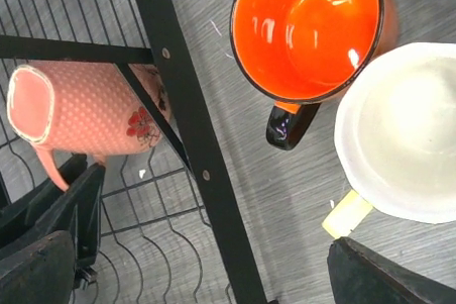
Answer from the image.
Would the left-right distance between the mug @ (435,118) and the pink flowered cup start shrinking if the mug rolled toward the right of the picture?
no

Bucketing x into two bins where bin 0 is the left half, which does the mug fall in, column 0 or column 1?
column 1

